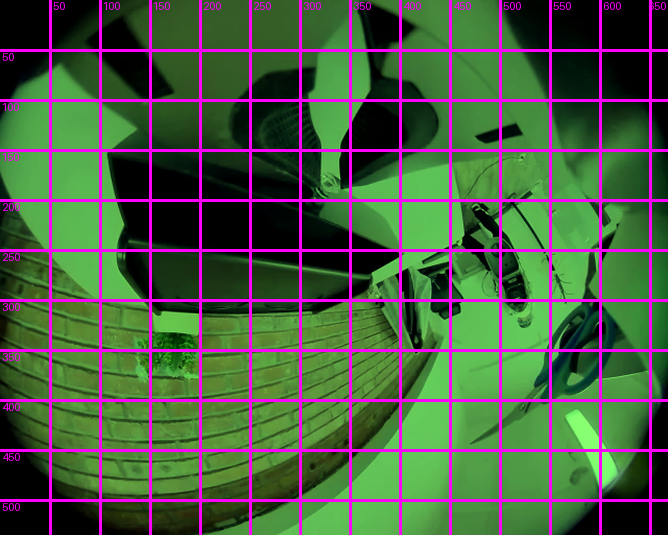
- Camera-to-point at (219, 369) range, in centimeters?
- 35.9 cm.
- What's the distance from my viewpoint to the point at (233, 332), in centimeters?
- 44.1 cm.
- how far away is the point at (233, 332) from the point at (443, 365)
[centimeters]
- 214.8 cm.
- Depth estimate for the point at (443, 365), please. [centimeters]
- 144.6 cm.
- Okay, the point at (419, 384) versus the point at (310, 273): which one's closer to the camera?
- The point at (310, 273).
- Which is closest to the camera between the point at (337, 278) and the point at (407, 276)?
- The point at (337, 278).
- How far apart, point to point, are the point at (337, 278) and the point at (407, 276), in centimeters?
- 115.0 cm.
